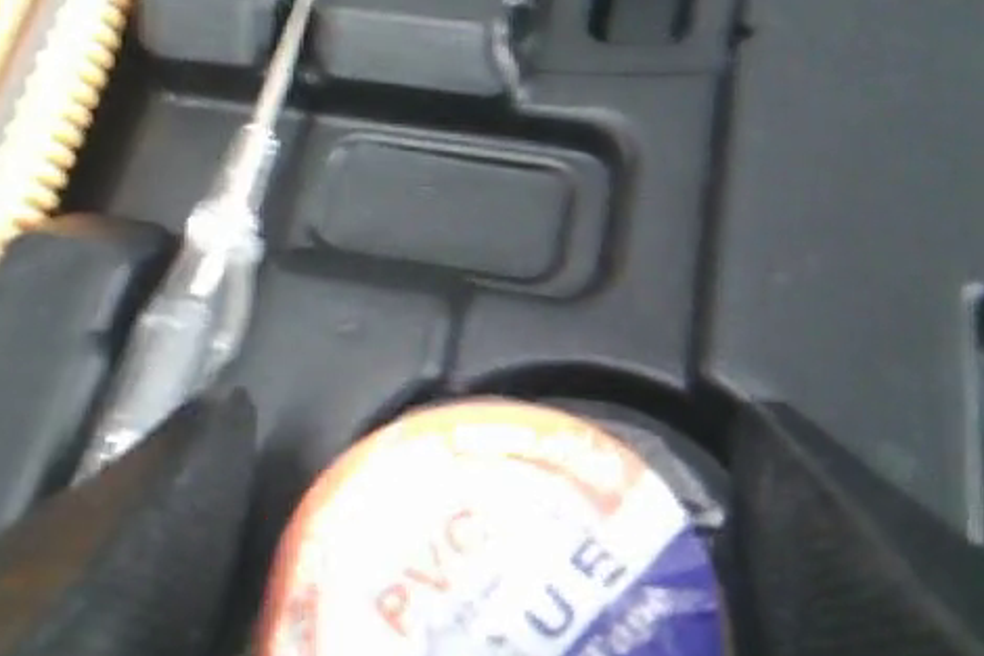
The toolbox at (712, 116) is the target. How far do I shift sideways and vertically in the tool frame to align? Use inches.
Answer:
1.5 inches to the right, then 1.2 inches up
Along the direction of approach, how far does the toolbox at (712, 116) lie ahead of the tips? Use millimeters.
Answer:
around 60 millimeters
